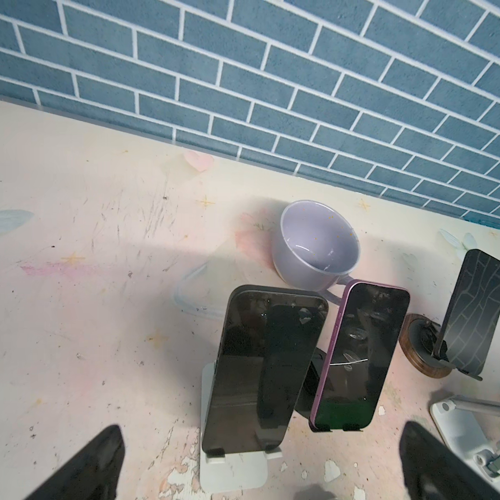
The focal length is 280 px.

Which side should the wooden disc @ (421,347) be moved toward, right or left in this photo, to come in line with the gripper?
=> left
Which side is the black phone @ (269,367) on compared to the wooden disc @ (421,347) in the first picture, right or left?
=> left
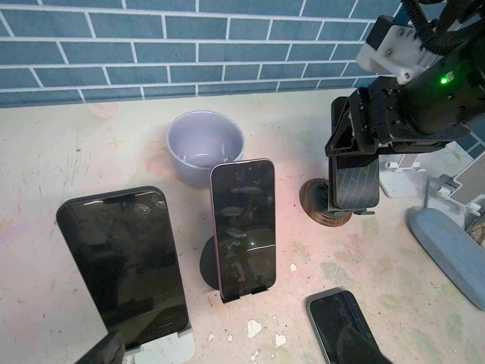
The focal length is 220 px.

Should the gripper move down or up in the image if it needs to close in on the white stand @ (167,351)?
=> down
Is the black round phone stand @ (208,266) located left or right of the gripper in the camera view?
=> left
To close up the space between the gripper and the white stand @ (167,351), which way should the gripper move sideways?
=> left
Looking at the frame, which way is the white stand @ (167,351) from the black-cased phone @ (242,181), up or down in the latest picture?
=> down
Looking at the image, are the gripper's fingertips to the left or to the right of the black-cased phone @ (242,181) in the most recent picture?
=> left
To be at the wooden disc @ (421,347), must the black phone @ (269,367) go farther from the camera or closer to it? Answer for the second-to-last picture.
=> farther
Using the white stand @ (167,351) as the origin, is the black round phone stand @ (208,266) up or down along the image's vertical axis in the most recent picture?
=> up
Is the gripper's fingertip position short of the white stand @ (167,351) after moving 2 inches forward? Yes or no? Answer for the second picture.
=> yes
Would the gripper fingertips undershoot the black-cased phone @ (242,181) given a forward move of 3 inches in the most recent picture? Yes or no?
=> yes
